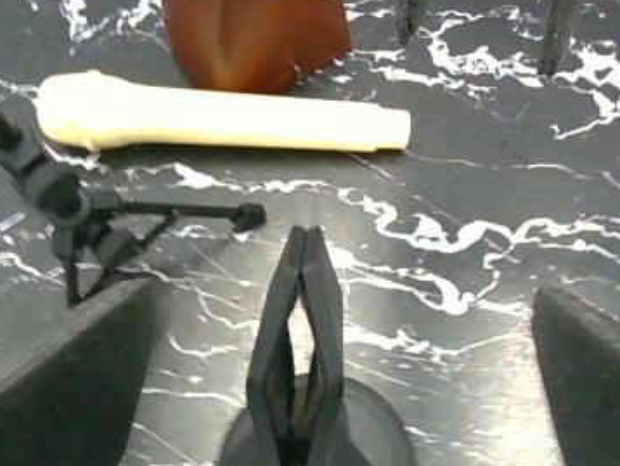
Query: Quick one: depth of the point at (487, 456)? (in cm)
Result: About 38.3 centimetres
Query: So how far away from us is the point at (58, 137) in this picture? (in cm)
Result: About 43.6 centimetres
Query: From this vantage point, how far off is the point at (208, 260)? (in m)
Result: About 0.430 metres
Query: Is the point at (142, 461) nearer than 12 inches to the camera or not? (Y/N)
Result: N
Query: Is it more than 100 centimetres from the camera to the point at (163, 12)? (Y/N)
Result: N
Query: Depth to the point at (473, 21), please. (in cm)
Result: About 49.5 centimetres
